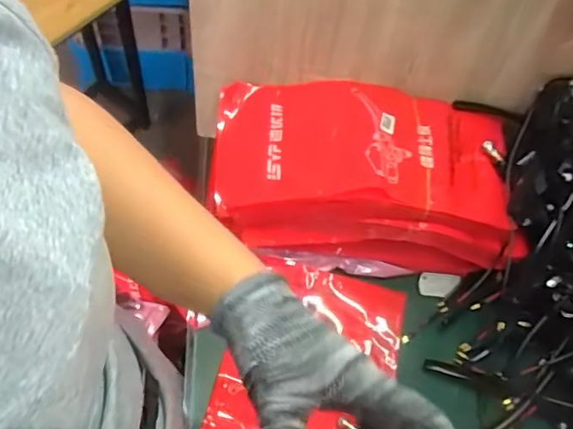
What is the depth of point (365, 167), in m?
0.573
